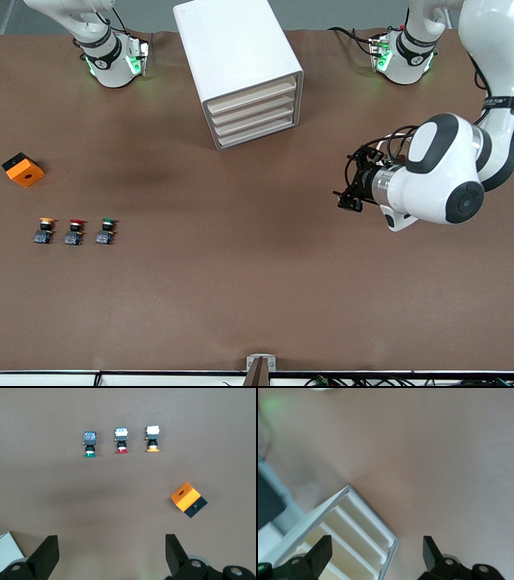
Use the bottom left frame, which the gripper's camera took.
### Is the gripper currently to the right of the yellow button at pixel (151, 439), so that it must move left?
No.

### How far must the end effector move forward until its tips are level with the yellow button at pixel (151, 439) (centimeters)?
41.1

